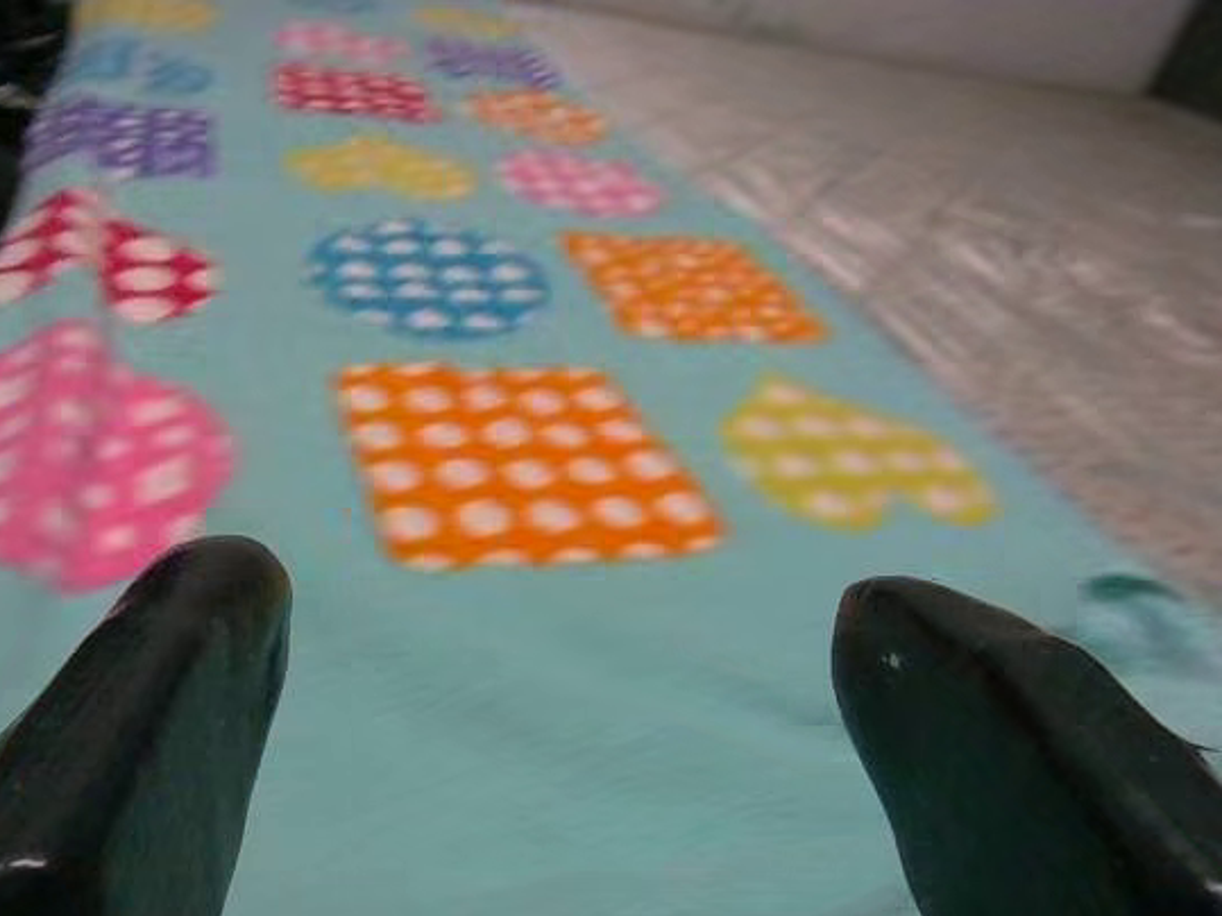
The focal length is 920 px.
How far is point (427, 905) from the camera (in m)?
0.224
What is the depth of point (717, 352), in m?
0.501
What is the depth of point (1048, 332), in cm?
64.3
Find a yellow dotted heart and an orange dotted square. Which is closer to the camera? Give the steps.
Yellow dotted heart: pixel (826, 459), depth ≈ 43.1 cm
Orange dotted square: pixel (488, 465), depth ≈ 37.7 cm
Depths: 37.7 < 43.1
Closer: orange dotted square
